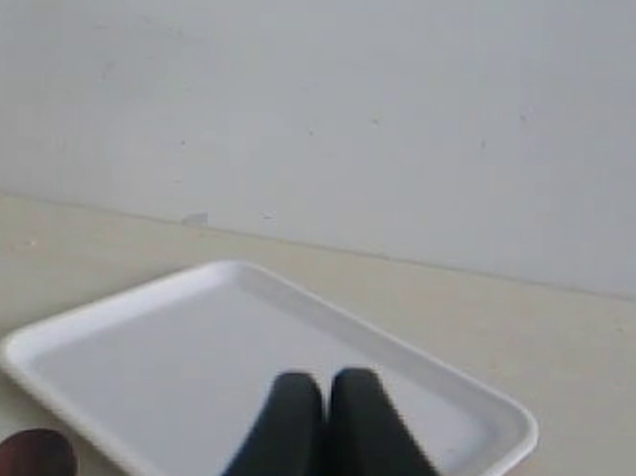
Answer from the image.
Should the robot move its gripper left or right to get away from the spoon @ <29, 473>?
right
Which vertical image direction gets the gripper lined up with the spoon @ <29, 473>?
down
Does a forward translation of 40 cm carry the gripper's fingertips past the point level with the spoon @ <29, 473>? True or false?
True.
